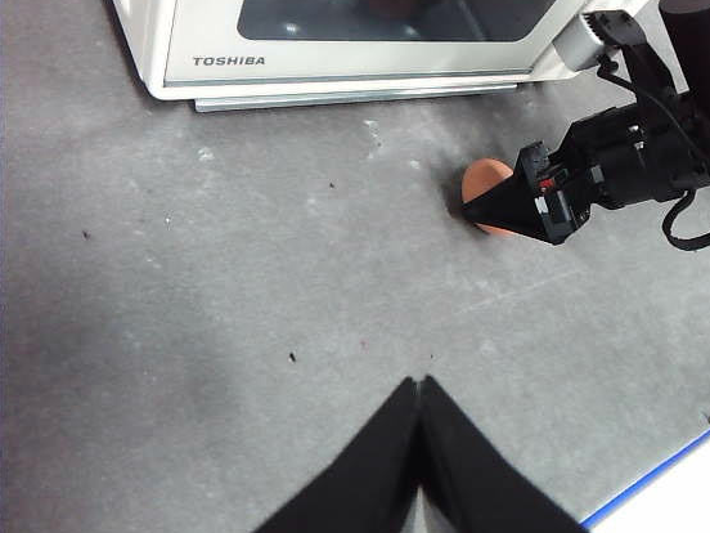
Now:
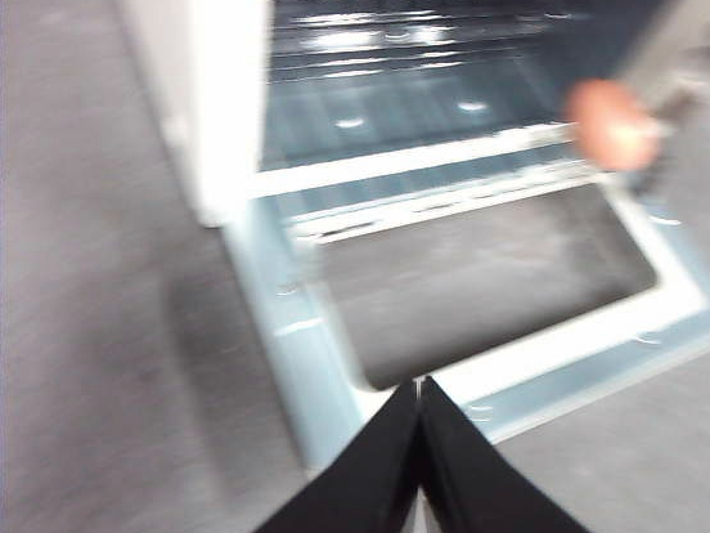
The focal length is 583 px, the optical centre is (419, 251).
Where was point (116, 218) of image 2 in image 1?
[55, 87]
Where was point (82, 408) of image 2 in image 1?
[23, 258]
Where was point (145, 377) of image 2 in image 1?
[87, 237]
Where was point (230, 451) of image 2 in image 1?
[173, 309]
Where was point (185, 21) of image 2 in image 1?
out of view
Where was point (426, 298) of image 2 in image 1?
[361, 196]
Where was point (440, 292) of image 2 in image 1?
[374, 193]
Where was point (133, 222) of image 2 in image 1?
[73, 93]
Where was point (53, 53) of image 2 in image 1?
out of view
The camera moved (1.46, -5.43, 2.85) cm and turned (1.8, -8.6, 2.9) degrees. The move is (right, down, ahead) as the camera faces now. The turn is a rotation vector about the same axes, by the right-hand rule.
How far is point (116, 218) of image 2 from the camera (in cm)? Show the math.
Same point in image 1: (55, 87)
Lens distortion: small
Without the rotation = (55, 87) rotated by (-1.8, 8.6, -2.9) degrees = (163, 133)
Shift in y = 133 - 218 = -85 px
Pixels from centre = 133 - 251 = -118 px
Depth = (focal length * move down - pixels from centre * move ahead) / shift = (583 * (-5.43) - (-118) * 2.85) / (-85) = (-3165.69 - (-336.3)) / (-85) = -2829.39 / (-85) = 33.3 cm
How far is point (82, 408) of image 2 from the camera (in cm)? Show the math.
Same point in image 1: (23, 258)
Lens distortion: small
Without the rotation = (23, 258) rotated by (-1.8, 8.6, -2.9) degrees = (141, 291)
Shift in y = 291 - 408 = -117 px
Pixels from centre = 291 - 251 = 40 px
Depth = (focal length * move down - pixels from centre * move ahead) / shift = (583 * (-5.43) - 40 * 2.85) / (-117) = (-3165.69 - 114) / (-117) = -3279.69 / (-117) = 28.0 cm
